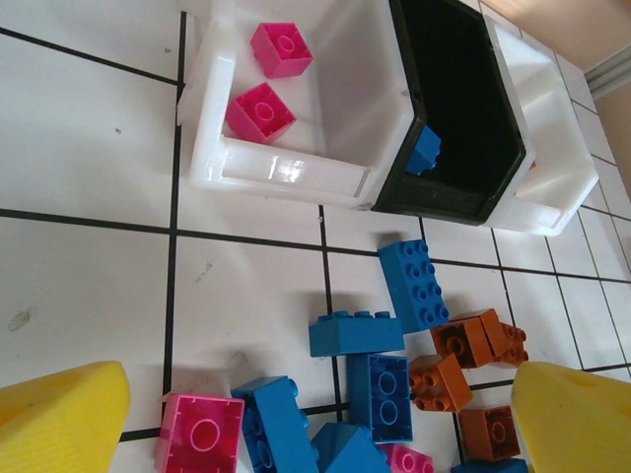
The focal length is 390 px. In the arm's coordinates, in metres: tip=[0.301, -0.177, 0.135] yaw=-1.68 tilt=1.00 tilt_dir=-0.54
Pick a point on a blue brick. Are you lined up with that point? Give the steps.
Blue brick: pixel (426, 150)
Going straight down, the gripper lands at: (192, 392)
Error right in the image ≈ 0.156 m
Error up in the image ≈ 0.179 m
Image right, in the arm's axes = (cos(yaw), sin(yaw)) = (cos(-1.68), sin(-1.68)) = (-0.109, -0.994)
Image up, in the arm's axes = (-sin(yaw), cos(yaw)) = (0.994, -0.109)
Move = error right · image right + error up · image up = 0.156 · (-0.109, -0.994) + 0.179 · (0.994, -0.109) = (0.161, -0.175) m
Goal = tip + move = (0.301, -0.177) + (0.161, -0.175) = (0.462, -0.352) m
Distance to move = √(0.161² + (-0.175)²) = 0.238 m
Lined up (within 0.02 m)? 0.238 ≥ 0.02, so no
